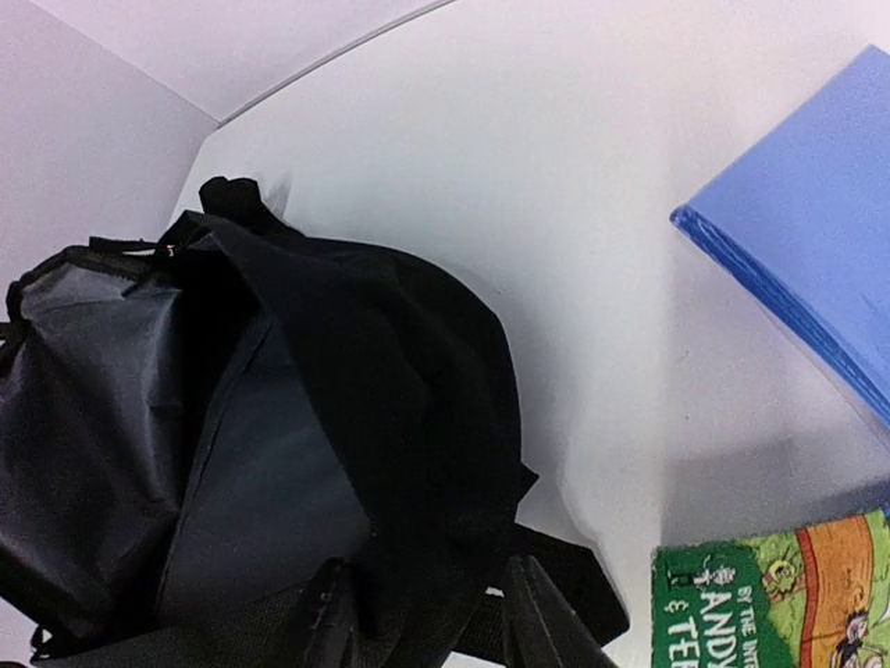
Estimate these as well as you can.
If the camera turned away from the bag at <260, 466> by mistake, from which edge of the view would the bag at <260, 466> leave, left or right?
left

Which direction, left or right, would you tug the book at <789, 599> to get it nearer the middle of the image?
left

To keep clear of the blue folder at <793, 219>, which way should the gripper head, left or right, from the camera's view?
left

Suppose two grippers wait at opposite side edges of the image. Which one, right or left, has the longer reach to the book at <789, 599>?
left

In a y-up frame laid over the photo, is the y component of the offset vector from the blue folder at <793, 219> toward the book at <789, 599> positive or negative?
negative

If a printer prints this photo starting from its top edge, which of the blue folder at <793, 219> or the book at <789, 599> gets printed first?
the blue folder

